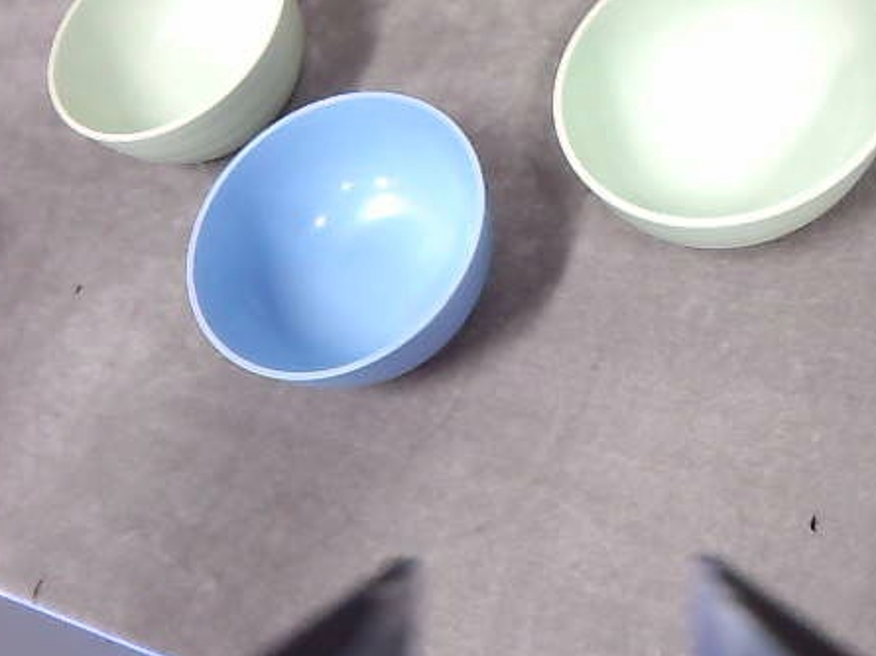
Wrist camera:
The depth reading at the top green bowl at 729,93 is 15.7 inches.
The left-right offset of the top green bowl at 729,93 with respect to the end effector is 3.0 inches to the right.
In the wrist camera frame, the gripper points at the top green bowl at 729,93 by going up.
